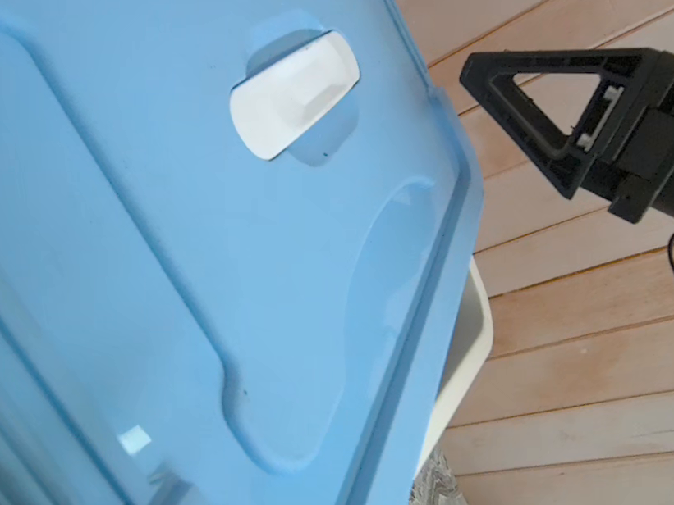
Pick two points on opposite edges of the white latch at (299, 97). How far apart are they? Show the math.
Actual size ≈ 2.6 cm
Endpoints: (272, 63), (318, 121)
Apparent size = √((318 − 272)² + (121 − 63)²) = 74 px
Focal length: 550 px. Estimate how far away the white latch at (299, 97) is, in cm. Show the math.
Distance from the camera = focal length × actual size ÷ apparent size = 550 × 2.6 ÷ 74 = 19.3 cm
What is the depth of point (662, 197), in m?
0.27
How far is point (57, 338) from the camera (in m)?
0.11
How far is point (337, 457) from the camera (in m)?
0.16
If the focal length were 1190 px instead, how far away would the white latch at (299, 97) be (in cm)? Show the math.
Distance from the camera = focal length × actual size ÷ apparent size = 1190 × 2.6 ÷ 74 = 41.8 cm
